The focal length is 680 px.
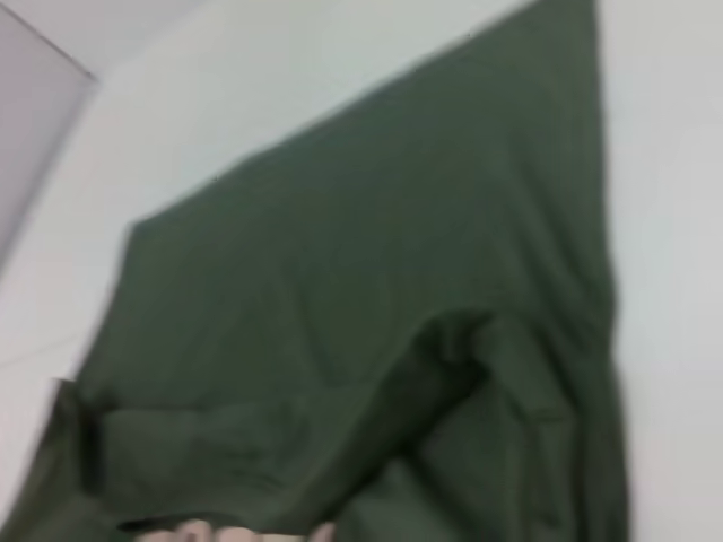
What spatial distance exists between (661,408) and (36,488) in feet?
1.699

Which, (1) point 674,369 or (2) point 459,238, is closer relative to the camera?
(1) point 674,369

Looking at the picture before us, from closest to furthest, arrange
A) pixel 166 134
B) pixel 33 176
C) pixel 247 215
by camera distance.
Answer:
pixel 247 215, pixel 166 134, pixel 33 176

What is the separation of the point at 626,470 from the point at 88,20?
1078 millimetres

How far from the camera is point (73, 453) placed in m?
0.575

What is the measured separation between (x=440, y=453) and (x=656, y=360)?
112mm

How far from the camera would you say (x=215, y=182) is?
0.688 metres

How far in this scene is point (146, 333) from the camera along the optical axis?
0.615 metres

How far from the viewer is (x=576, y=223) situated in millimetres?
370

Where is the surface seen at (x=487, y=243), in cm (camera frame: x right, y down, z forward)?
(7.0, -1.7, 40.1)

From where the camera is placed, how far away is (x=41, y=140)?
109.1 centimetres

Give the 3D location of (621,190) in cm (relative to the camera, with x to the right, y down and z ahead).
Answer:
(13.5, -4.4, 36.6)

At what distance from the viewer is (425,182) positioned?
469 mm

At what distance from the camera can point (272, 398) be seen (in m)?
0.453

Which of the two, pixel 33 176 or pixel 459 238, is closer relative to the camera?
pixel 459 238

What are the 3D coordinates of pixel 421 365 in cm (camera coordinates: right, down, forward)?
(2.6, 4.5, 32.9)

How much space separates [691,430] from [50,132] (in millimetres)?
1084

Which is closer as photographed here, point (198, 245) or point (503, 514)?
point (503, 514)

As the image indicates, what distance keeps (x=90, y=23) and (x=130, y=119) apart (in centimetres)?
22.3

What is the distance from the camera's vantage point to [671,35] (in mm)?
397

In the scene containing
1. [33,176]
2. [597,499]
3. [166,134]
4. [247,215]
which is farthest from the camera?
[33,176]

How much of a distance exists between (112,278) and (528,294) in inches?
20.25

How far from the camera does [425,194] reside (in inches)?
18.21
